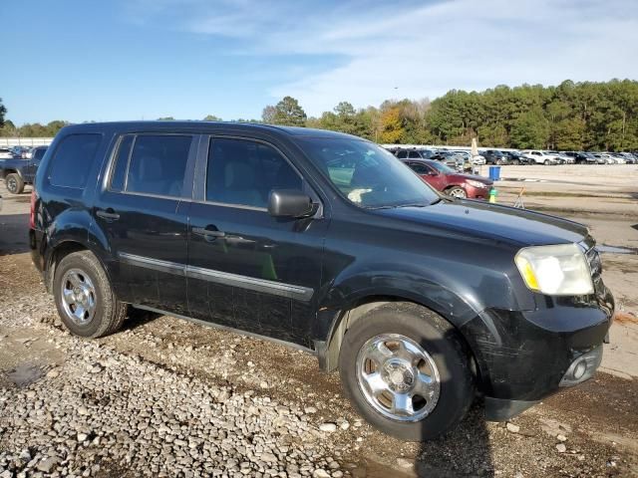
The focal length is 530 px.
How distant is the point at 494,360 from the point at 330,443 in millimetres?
1077

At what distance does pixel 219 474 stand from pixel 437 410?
49.2 inches

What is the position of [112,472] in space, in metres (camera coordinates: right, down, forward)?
(-1.09, 1.24, 2.79)

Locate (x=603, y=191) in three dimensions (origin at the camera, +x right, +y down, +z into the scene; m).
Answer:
(13.20, -2.20, 24.44)

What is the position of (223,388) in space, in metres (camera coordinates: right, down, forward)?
(-0.69, 1.08, 3.80)

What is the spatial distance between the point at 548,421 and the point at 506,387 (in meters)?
0.80

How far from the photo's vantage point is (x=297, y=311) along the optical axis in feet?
11.4

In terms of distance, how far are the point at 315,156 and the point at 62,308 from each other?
113 inches

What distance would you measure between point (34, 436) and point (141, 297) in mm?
1429

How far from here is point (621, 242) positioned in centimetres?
1034

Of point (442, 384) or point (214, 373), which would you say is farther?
point (214, 373)

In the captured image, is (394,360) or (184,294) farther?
(184,294)

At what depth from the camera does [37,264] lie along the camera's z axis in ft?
16.7

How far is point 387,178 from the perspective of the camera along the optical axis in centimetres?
405

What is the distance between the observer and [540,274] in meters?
2.88

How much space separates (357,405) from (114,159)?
9.39 ft

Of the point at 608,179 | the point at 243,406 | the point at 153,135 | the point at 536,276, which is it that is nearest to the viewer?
the point at 536,276

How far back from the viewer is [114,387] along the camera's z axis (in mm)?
3793

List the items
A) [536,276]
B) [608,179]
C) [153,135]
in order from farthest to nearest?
[608,179]
[153,135]
[536,276]

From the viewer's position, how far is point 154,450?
300 cm

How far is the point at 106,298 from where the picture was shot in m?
4.54

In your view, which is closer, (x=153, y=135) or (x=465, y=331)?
(x=465, y=331)

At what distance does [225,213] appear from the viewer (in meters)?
3.73
